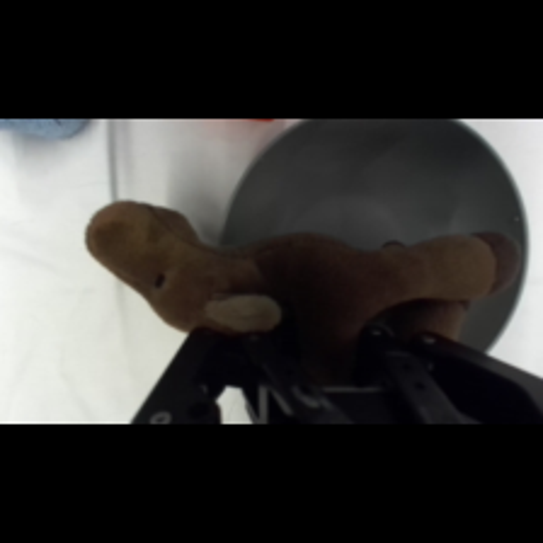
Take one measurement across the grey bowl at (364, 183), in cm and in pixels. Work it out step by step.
Physical size ≈ 16.1 cm
Edge pixels: (248, 174), (519, 198)
Size in the image = √((519 − 248)² + (198 − 174)²) = 272 px
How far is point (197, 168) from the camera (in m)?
0.218
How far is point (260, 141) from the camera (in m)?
0.216
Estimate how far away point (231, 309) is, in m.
0.115
